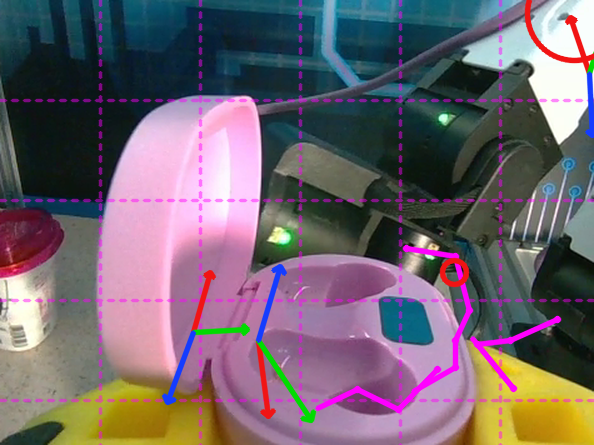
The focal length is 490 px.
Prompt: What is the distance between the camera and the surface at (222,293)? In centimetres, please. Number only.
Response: 9

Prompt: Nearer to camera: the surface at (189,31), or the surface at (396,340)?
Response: surface at (396,340)

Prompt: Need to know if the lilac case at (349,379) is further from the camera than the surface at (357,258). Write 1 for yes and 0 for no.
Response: 0

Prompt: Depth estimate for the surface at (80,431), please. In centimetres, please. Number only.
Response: 7

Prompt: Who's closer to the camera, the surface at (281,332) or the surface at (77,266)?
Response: surface at (281,332)

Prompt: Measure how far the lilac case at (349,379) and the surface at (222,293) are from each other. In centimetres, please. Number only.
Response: 3

